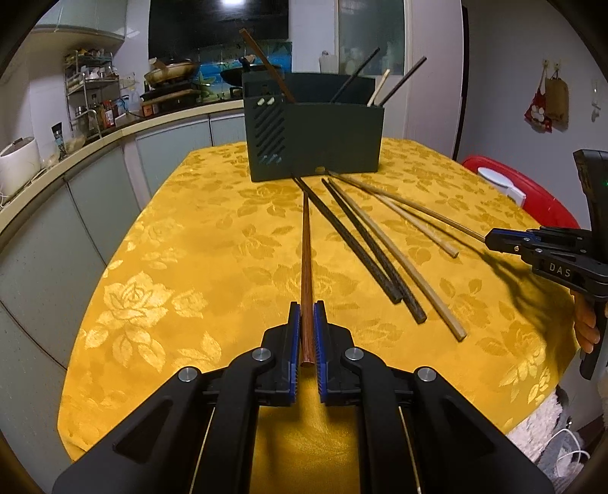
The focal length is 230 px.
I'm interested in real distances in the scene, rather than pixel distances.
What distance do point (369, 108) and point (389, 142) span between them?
1.036 ft

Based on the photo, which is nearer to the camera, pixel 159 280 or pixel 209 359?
pixel 209 359

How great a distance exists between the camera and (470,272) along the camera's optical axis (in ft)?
0.599

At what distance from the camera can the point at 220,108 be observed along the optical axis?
0.807 meters

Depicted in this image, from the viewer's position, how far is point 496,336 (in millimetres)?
127

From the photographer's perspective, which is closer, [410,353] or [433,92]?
[410,353]

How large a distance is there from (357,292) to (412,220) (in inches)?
5.05

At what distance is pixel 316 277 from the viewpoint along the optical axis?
0.184 meters

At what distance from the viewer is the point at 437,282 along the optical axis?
0.176m

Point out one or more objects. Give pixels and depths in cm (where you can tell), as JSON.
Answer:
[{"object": "long pale chopstick", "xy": [406, 264], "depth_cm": 18.7}, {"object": "reddish-brown chopstick", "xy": [306, 266], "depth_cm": 17.7}, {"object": "dark utensil holder", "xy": [334, 141], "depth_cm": 31.7}, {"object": "table", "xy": [151, 266], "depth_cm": 19.3}, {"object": "kitchen counter", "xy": [92, 149]}]

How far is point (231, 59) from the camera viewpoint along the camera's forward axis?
3.392 ft

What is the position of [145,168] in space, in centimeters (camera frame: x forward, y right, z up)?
(86.5, -74.2, 39.6)

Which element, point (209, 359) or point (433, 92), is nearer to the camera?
point (209, 359)

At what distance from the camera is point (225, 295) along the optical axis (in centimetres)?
16.9

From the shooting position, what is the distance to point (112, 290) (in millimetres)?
166

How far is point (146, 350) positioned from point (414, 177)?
43.4 cm

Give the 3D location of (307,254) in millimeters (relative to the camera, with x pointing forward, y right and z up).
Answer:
(190, 3, -1)

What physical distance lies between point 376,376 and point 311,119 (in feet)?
1.038
